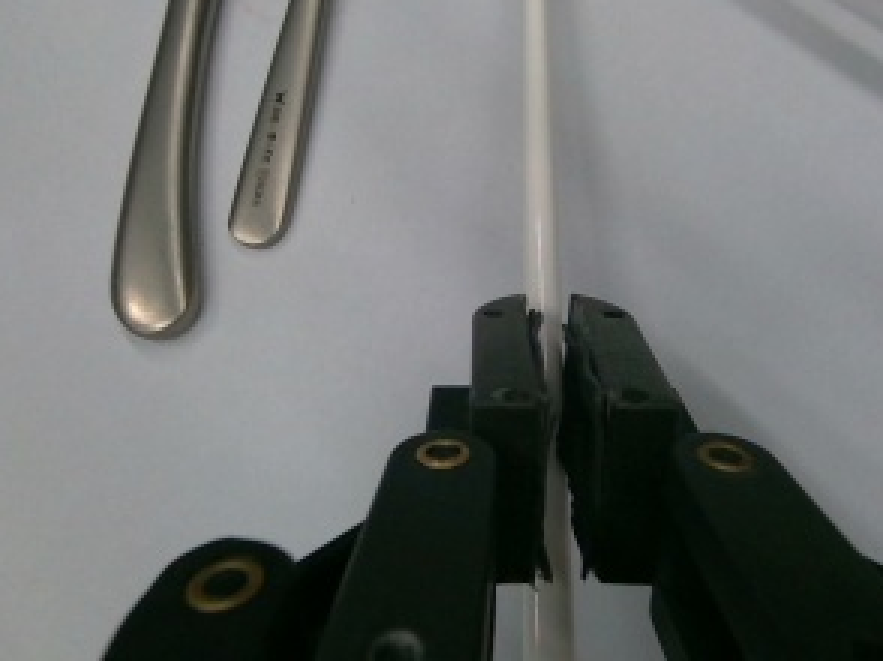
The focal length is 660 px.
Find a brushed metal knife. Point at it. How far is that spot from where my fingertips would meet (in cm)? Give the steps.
Where the fingertips would meet: pixel (531, 338), depth ≈ 11.2 cm
Brushed metal knife: pixel (280, 136), depth ≈ 15.3 cm
Ahead = object depth - fingertip depth = 15.3 - 11.2 = 4.1 cm
Right of the fingertips ≈ -5.6 cm
Down from the fingertips ≈ -4.5 cm
Distance = √(ahead² + right² + down²) = √(4.1² + (-5.6)² + (-4.5)²) = 8.3 cm
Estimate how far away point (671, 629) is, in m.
0.068
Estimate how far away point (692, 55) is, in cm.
15.5
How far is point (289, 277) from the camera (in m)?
0.143
